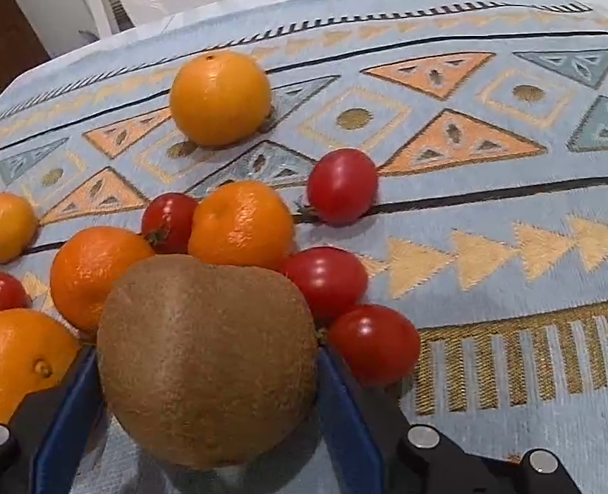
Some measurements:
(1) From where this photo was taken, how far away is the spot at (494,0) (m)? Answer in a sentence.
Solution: Seen from the camera, the spot at (494,0) lies at a depth of 0.305 m.
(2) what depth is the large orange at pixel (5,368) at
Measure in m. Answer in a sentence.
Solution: Along the camera's viewing axis, the large orange at pixel (5,368) is 0.106 m out.
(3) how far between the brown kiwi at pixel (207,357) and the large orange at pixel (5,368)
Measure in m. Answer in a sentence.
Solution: The distance separating the brown kiwi at pixel (207,357) and the large orange at pixel (5,368) is roughly 0.070 m.
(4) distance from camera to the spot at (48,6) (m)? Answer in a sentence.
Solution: The distance from the camera to the spot at (48,6) is 1.508 m.
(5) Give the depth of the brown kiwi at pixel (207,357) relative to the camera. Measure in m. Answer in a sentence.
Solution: The depth of the brown kiwi at pixel (207,357) is 0.095 m.
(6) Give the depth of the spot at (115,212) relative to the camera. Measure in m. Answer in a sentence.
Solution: Measured from the camera, the spot at (115,212) is 0.221 m away.
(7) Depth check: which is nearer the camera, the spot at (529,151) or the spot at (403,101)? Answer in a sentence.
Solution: From the camera's viewpoint, the closer of the spot at (529,151) and the spot at (403,101) is the spot at (529,151).
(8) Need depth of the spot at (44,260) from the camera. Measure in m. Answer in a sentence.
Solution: From the lens, the spot at (44,260) is about 0.209 m away.
